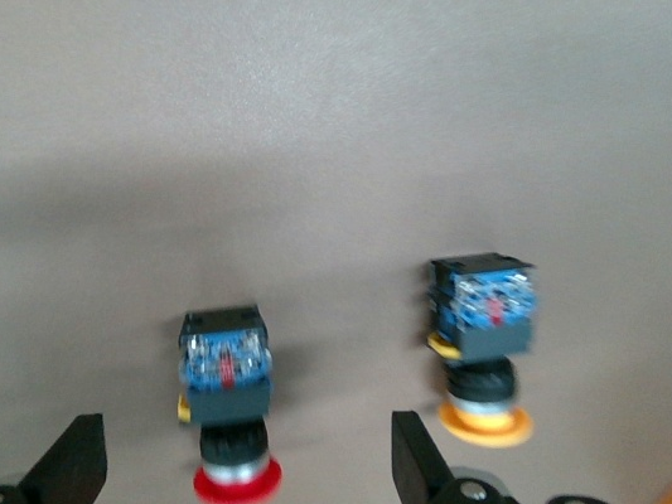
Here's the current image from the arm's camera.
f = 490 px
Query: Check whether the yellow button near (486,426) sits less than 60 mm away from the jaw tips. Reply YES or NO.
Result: NO
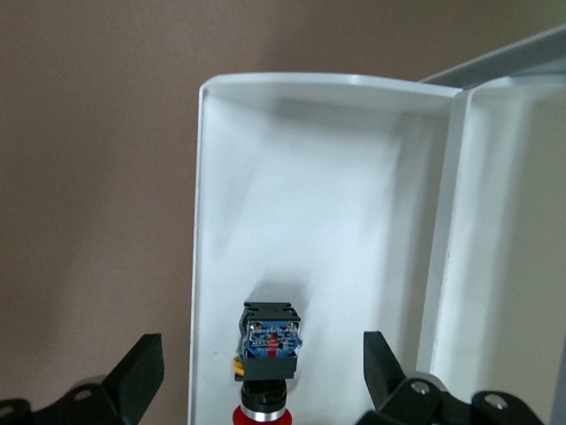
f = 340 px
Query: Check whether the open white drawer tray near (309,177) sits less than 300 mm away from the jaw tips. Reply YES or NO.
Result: YES
